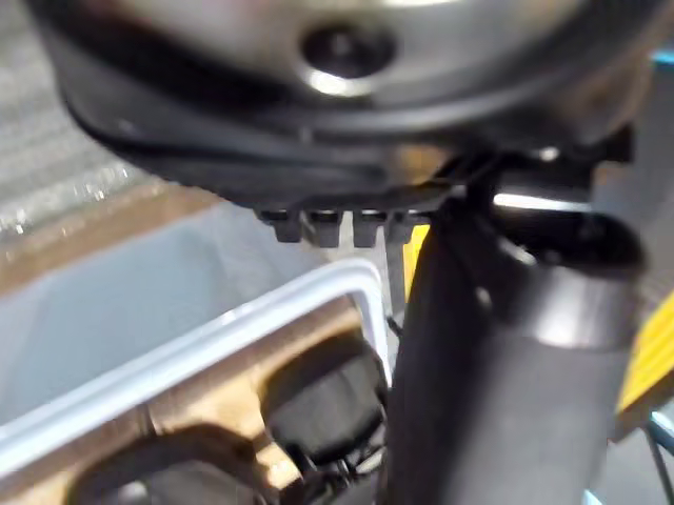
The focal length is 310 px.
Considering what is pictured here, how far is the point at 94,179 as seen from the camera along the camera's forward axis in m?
0.623

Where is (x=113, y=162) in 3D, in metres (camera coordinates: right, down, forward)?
(-0.490, -0.220, 0.644)

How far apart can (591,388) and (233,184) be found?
70mm

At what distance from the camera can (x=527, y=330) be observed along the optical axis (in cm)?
4.6

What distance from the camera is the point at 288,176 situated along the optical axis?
5.6cm

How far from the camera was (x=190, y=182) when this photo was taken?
62mm

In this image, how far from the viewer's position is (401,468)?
69 mm

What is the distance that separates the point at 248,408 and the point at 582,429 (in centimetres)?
35.4

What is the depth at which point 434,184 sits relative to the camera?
0.061 metres

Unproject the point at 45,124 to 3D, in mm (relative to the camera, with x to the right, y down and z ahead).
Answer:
(-545, -258, 547)

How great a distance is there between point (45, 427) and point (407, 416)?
14.52 inches

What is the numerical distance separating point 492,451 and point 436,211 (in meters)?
0.044

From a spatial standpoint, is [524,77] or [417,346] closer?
[524,77]

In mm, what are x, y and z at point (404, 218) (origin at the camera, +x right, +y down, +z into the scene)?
(17, -16, 98)

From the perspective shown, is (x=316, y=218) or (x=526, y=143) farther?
(x=316, y=218)

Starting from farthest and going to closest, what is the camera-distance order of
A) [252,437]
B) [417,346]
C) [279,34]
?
[252,437], [417,346], [279,34]

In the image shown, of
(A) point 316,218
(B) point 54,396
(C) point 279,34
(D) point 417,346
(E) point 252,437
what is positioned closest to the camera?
(C) point 279,34

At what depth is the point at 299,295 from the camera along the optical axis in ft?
1.072

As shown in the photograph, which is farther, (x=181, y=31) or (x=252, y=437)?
(x=252, y=437)

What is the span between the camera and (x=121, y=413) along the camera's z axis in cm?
30.9

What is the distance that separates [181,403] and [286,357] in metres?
0.111

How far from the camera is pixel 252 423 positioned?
0.352 metres

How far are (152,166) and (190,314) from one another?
31.6 cm
